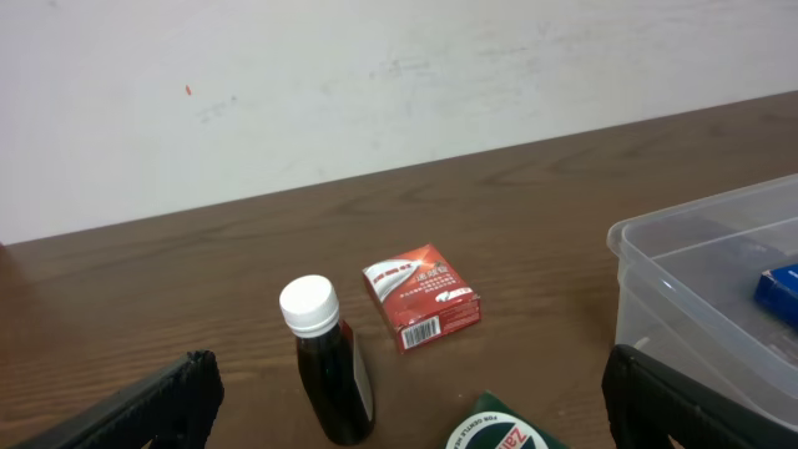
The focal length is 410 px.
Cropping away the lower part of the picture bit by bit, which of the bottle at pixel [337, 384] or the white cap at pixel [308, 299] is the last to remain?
The white cap
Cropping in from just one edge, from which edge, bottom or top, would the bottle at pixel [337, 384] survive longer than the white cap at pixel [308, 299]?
Top
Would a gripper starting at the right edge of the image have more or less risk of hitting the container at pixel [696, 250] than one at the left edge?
More
